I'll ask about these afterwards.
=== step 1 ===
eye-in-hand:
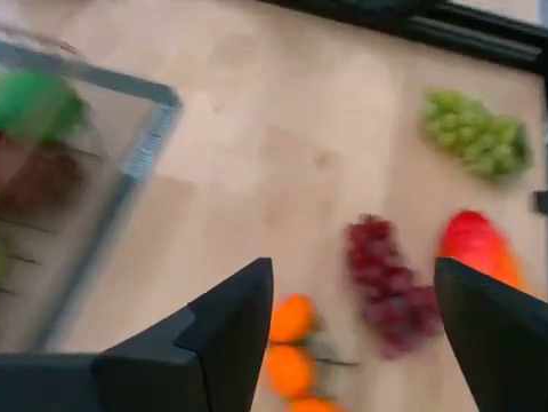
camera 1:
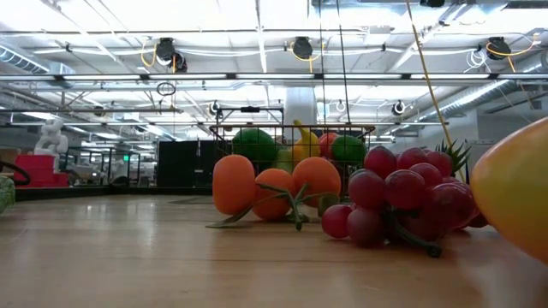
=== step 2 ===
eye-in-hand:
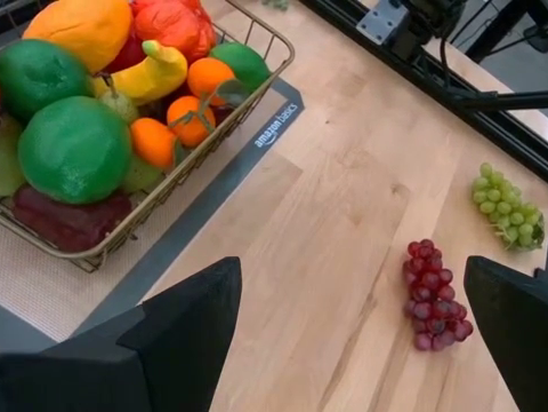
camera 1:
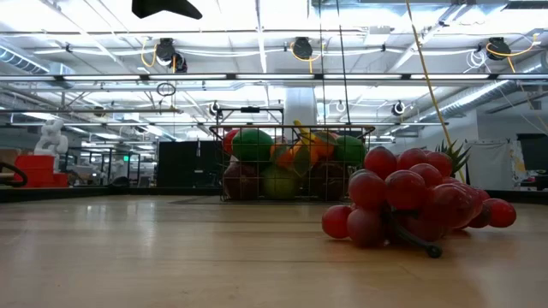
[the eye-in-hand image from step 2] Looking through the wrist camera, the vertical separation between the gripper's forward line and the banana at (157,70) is 2.3 in up.
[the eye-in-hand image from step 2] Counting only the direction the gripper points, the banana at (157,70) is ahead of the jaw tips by 9.5 in.
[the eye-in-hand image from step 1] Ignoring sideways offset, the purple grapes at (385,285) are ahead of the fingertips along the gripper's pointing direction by 6.6 in.
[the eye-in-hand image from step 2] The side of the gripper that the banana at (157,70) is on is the left.
